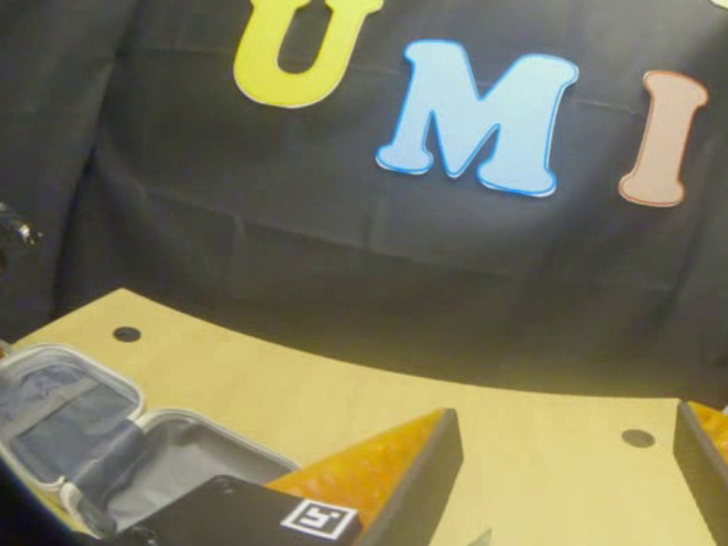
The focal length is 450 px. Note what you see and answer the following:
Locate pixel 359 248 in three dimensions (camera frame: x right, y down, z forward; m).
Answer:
(-0.008, -0.052, 0.865)

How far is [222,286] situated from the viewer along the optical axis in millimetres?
975

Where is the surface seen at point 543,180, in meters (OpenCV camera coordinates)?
(0.327, -0.195, 0.735)

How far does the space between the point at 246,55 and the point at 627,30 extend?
843mm

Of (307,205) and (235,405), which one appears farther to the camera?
(307,205)

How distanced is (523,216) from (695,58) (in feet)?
1.768

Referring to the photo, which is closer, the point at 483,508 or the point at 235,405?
the point at 483,508

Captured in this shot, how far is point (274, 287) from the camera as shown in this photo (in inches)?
36.87

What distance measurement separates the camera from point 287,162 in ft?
2.892

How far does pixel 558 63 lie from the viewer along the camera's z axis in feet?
2.240

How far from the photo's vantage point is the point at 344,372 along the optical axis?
736 millimetres

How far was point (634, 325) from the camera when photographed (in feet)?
2.421

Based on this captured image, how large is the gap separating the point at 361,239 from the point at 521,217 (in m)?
0.316

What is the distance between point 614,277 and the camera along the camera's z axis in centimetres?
73.1

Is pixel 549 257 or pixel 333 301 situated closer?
pixel 549 257

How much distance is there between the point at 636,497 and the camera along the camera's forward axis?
1.395ft

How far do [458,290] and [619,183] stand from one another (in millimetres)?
390

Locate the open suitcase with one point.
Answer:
(85, 420)
